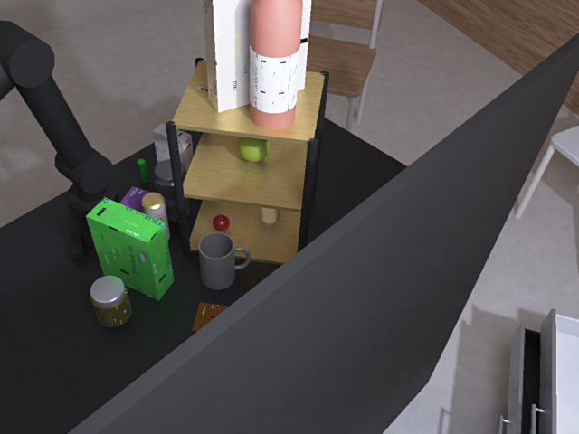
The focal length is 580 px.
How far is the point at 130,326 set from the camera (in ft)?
4.029

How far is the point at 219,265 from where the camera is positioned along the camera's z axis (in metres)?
1.243

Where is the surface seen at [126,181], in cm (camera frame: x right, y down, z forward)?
(-43.8, -9.6, 153.0)

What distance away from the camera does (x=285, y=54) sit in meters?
0.985

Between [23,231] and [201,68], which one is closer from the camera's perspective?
[201,68]

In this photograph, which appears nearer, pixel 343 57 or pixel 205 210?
pixel 205 210

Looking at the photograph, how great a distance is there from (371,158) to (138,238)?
2.488 feet

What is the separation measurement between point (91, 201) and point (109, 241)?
0.270 metres

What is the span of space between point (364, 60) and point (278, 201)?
1713 mm

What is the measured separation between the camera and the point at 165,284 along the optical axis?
1277mm

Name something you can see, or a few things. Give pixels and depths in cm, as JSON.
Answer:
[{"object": "ball", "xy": [221, 223], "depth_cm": 138.1}, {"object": "jar", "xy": [110, 301], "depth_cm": 115.8}, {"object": "box", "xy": [131, 247], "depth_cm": 117.0}, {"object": "mug", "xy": [223, 267], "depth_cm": 125.2}]

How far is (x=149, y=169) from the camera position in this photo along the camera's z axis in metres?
1.566

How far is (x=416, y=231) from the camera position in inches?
37.81

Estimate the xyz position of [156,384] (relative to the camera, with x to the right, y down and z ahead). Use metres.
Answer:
(-0.136, 0.171, 0.581)

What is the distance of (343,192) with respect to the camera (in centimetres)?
154.2

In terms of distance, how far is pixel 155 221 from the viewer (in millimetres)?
1169

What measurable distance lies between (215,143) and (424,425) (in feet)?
4.236

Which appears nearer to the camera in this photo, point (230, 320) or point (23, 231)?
point (230, 320)
